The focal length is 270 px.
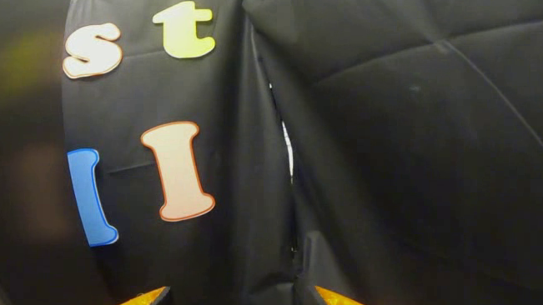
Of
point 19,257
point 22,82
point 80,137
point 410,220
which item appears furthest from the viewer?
point 80,137

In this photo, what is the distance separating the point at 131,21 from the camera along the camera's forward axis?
700 millimetres

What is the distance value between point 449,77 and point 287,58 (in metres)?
0.469

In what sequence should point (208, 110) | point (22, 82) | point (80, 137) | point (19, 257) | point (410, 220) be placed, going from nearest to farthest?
point (19, 257) → point (22, 82) → point (410, 220) → point (80, 137) → point (208, 110)

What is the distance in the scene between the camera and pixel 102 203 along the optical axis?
1.999 feet

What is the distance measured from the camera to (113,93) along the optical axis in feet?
2.158

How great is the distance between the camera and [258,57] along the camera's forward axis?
846 mm

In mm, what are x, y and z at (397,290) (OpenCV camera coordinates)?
(285, 324, 466)

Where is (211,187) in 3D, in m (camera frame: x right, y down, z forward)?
(-0.173, 0.113, 0.757)

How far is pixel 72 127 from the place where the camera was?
0.591m

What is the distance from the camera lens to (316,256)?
758 millimetres

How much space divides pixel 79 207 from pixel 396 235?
74.5cm

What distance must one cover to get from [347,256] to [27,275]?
27.16 inches

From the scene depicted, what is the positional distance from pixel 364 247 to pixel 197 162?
1.686 feet

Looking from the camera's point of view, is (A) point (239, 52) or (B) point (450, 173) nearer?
(B) point (450, 173)

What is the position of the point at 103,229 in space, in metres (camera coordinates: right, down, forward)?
(-0.431, 0.220, 0.570)

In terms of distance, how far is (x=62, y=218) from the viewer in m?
0.353

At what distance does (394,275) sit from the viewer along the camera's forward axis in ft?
1.578

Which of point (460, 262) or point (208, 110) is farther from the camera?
point (208, 110)

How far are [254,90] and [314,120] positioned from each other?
271mm

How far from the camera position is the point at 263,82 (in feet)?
2.743

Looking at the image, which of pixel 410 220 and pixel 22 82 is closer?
pixel 22 82

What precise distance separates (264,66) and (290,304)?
2.912 feet
